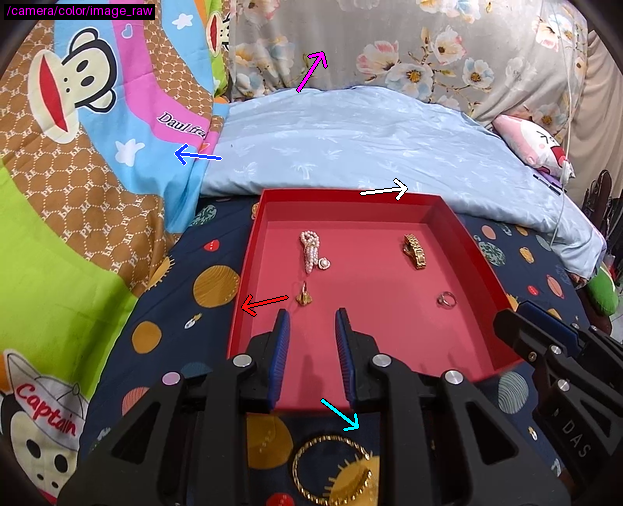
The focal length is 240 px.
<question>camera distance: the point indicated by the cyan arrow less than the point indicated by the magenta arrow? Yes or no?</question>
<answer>Yes</answer>
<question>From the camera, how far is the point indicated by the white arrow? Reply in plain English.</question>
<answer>Depth: 331 mm.</answer>
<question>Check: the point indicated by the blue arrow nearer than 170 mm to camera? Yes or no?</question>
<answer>No</answer>
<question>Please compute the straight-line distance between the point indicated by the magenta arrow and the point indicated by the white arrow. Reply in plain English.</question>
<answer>~850 mm</answer>
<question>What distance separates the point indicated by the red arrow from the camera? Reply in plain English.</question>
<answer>183 mm or so.</answer>
